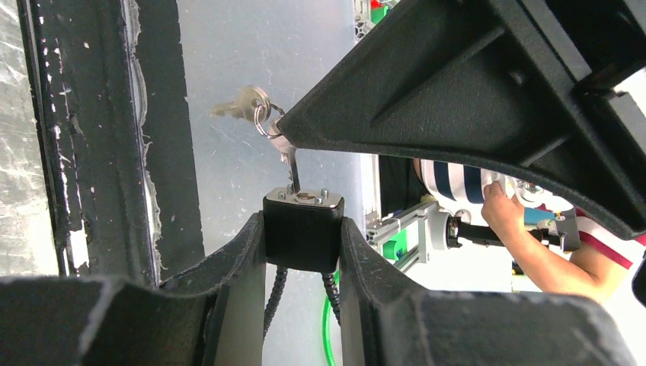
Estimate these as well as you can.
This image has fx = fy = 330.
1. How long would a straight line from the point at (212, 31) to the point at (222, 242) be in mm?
About 238 mm.
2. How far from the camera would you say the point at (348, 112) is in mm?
I'd say 115 mm.
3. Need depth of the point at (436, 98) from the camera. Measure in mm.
The depth is 108 mm.
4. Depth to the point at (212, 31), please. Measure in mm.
About 365 mm.
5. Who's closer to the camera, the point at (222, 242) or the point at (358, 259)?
Going with the point at (358, 259).
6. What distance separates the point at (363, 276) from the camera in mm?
Depth: 81 mm.
